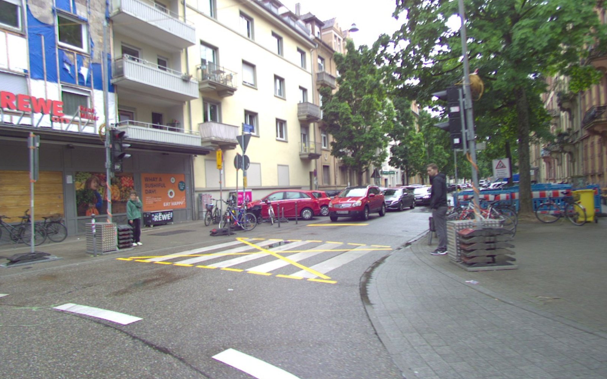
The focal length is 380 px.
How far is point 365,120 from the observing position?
96.9 feet

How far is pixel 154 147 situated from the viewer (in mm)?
15572

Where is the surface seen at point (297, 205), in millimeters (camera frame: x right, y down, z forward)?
(-334, 767, 18992)

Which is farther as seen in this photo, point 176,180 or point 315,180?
point 315,180

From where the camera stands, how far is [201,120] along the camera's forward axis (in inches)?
822

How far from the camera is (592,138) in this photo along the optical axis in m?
27.5

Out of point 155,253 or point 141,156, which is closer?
point 155,253

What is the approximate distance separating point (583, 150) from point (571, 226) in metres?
24.2

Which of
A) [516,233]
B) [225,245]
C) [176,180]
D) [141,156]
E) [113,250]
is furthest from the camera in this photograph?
[176,180]

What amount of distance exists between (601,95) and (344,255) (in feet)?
80.7

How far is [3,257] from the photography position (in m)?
9.57

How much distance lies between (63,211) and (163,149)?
181 inches

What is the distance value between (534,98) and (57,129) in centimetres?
1828

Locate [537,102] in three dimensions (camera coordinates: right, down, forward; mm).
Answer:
(8933, -3248, 14929)

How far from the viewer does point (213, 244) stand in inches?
436

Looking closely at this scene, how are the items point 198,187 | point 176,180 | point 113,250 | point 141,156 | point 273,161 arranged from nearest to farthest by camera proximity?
1. point 113,250
2. point 141,156
3. point 176,180
4. point 198,187
5. point 273,161

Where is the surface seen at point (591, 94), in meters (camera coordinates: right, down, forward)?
(19.76, -6.37, 27.10)

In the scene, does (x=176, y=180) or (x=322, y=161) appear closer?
(x=176, y=180)

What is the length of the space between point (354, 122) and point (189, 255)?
66.2ft

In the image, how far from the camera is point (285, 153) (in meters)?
29.3

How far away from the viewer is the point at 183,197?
1926 cm

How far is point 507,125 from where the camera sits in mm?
34275

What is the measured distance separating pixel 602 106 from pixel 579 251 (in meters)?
22.4
